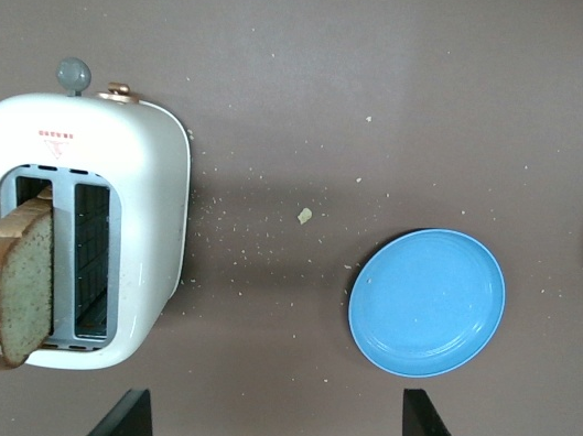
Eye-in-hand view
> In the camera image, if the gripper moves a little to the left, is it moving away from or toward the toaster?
toward
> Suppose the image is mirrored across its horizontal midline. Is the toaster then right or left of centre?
left
